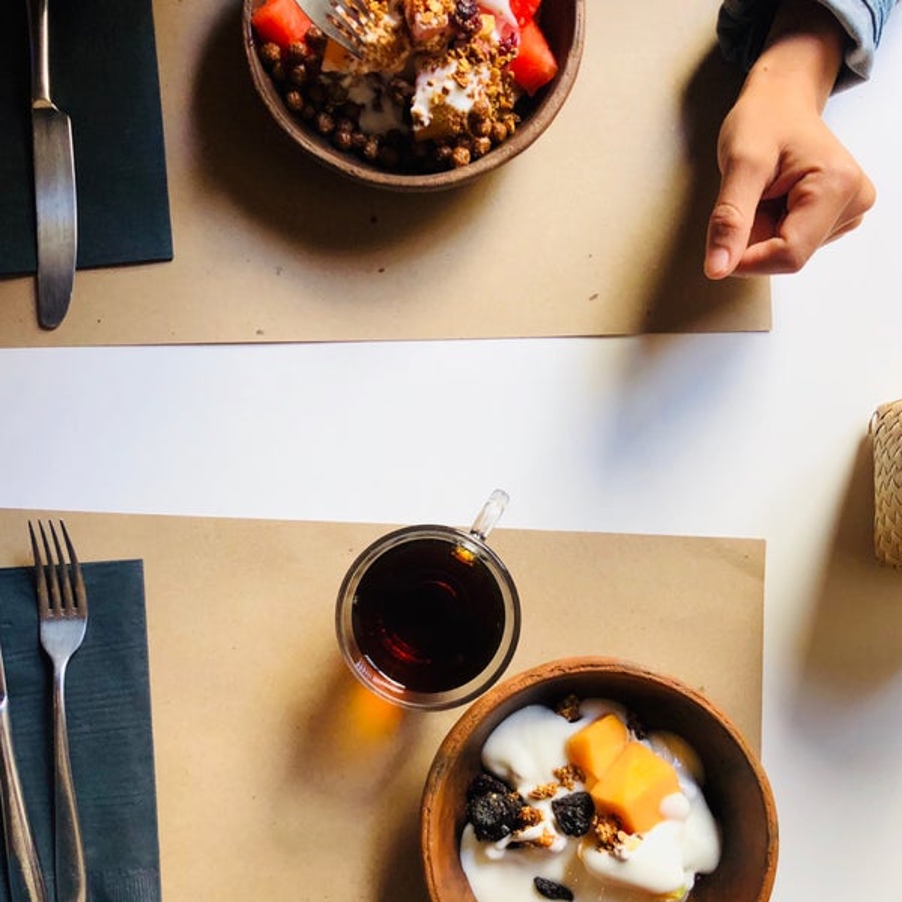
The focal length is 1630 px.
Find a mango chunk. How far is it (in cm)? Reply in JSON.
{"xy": [635, 788], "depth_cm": 69.3}
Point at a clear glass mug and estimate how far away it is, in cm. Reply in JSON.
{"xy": [430, 614], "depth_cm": 74.2}
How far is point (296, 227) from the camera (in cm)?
77.0
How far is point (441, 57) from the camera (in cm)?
71.3
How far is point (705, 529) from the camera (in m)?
0.761
